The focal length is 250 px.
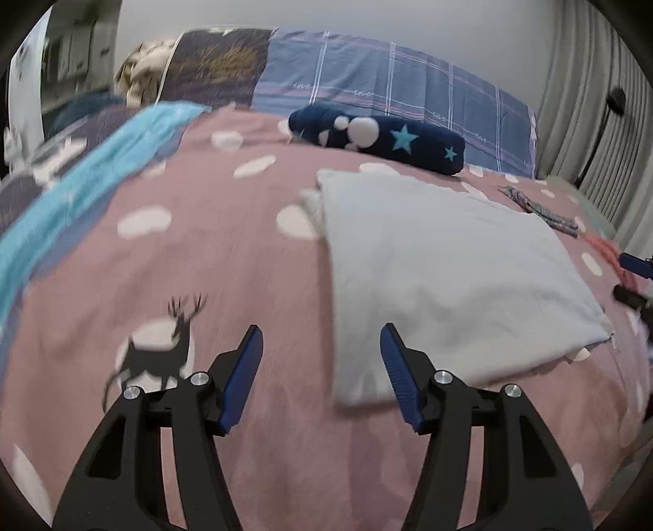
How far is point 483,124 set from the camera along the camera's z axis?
902mm

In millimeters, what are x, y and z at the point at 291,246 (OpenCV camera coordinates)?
(-29, -17, 222)

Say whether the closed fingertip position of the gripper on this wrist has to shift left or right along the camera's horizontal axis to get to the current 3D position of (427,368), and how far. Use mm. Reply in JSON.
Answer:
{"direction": "right", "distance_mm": 39}

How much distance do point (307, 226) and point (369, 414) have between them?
0.180 meters

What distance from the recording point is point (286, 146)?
46.5 cm

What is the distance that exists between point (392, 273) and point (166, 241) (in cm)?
22.0

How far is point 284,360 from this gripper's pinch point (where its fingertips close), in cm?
3.8

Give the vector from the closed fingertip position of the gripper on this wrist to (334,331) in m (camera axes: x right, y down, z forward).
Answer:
(0.007, 0.009, 0.035)

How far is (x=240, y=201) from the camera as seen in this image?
0.921 feet

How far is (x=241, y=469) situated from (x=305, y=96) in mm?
1073

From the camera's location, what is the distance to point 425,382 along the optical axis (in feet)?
0.249

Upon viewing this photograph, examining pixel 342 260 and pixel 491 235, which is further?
pixel 491 235

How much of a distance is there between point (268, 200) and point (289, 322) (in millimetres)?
167

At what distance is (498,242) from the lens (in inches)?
10.85

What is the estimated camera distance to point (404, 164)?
0.436 m

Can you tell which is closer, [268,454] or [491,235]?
[268,454]

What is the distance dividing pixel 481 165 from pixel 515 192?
62.7cm

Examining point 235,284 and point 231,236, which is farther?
point 231,236

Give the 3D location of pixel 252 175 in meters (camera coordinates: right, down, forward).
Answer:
(-0.104, -0.132, 0.339)

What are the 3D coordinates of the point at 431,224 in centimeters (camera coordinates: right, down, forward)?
(12.4, -4.8, 26.8)

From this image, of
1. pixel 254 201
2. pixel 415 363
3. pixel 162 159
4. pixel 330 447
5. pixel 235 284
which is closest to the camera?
pixel 415 363

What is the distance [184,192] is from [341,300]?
269 millimetres

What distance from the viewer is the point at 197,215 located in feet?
0.841

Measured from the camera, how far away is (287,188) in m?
0.307

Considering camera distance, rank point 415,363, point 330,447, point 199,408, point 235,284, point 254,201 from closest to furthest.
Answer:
1. point 199,408
2. point 415,363
3. point 330,447
4. point 235,284
5. point 254,201

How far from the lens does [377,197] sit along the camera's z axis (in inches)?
11.45

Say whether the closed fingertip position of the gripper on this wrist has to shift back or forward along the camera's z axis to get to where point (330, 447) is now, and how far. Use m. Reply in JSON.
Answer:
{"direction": "back", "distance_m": 0.021}
